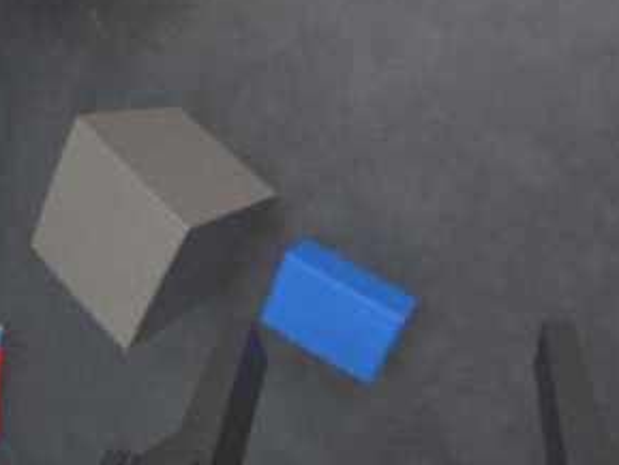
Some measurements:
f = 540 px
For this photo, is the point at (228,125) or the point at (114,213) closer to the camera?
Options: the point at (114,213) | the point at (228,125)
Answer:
the point at (114,213)
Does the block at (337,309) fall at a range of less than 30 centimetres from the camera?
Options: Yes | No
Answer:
Yes
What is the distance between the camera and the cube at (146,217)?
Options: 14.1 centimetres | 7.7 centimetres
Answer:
14.1 centimetres
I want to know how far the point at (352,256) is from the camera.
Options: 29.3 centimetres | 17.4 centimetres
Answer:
17.4 centimetres
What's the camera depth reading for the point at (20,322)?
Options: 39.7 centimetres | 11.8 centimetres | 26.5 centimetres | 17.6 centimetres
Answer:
26.5 centimetres
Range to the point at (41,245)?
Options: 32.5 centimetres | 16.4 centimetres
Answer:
16.4 centimetres
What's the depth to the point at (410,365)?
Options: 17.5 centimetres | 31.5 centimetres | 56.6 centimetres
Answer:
17.5 centimetres
